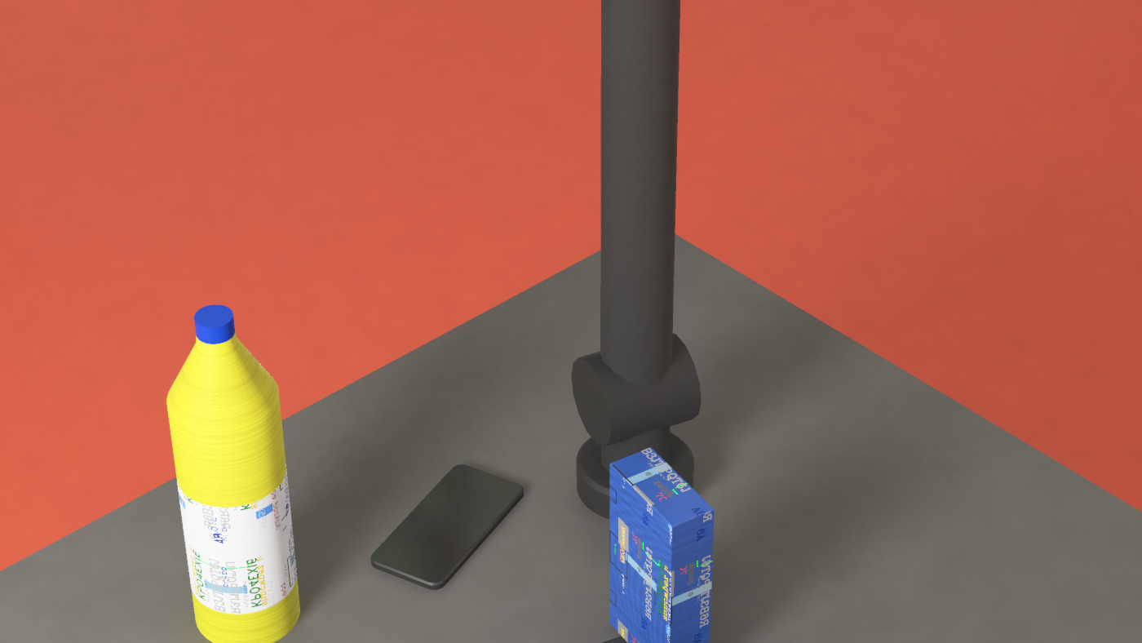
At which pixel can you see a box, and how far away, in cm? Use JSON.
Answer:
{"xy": [658, 553], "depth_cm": 197.9}

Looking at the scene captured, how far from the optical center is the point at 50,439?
10.738 feet

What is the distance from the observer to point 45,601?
84.17 inches

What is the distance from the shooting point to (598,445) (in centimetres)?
224.4

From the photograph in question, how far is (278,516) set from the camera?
6.665 feet

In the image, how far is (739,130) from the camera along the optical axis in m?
3.86

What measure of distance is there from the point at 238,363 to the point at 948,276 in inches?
70.22

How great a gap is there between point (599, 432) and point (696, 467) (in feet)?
0.47

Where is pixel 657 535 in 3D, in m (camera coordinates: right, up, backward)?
(0.067, -0.167, -1.971)

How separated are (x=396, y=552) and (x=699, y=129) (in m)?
1.79

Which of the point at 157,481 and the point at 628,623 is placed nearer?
the point at 628,623

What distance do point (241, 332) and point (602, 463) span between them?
4.356 feet

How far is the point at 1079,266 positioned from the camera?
3564 millimetres

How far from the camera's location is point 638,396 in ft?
7.03

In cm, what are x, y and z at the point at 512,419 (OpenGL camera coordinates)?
(-5.4, -9.0, -233.1)

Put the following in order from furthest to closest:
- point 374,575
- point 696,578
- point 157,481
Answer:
point 157,481
point 374,575
point 696,578

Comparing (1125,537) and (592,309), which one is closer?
(1125,537)

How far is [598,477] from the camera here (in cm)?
220.8
